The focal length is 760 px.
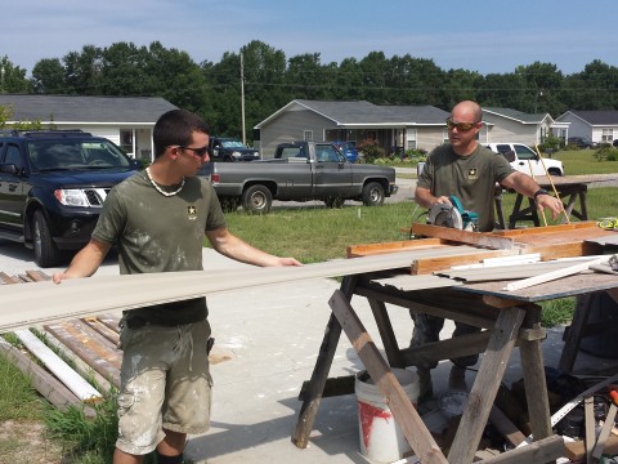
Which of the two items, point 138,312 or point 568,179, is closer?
point 138,312

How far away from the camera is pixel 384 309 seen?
15.9 feet

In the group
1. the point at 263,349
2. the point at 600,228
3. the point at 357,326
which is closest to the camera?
the point at 357,326

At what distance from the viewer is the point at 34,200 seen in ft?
34.7

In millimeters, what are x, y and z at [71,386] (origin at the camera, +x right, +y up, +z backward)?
(-1674, -1084, -5283)

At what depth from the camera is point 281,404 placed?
5258mm

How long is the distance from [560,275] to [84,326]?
4731mm

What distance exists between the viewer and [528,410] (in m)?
4.16

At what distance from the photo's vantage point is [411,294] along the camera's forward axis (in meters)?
4.43

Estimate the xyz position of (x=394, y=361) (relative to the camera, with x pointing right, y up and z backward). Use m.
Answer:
(0.55, -0.83, -4.88)

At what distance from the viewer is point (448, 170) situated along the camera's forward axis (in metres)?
5.24

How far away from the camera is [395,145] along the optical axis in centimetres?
5400

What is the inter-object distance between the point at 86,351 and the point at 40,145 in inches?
244

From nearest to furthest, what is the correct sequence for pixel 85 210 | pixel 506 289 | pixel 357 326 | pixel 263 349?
pixel 506 289, pixel 357 326, pixel 263 349, pixel 85 210

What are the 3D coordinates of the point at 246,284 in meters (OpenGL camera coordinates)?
(-0.29, -0.25, -3.55)

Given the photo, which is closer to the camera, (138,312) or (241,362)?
(138,312)

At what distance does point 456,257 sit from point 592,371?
80.0 inches

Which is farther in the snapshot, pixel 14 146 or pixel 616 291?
pixel 14 146

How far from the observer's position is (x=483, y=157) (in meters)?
5.20

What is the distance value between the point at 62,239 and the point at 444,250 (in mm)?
7058

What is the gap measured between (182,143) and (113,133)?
133 ft

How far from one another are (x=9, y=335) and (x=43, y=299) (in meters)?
3.83

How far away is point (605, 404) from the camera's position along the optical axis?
4.66 m
